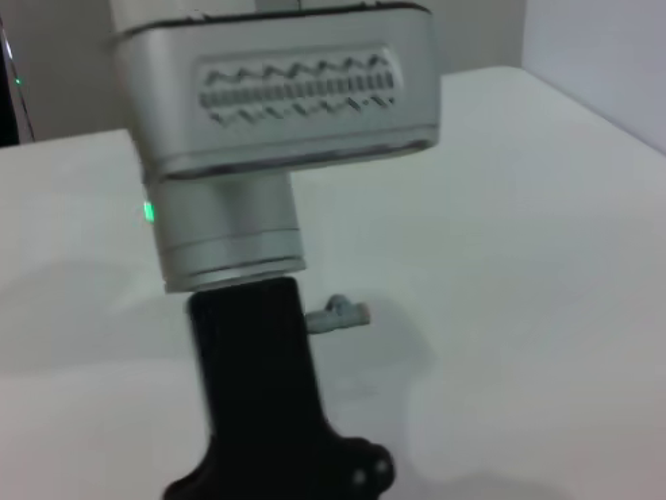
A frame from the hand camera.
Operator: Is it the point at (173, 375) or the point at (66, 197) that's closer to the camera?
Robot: the point at (173, 375)
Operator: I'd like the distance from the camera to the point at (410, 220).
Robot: 609 mm
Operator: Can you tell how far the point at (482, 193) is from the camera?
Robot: 636 mm
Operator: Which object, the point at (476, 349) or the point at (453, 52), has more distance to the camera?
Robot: the point at (453, 52)
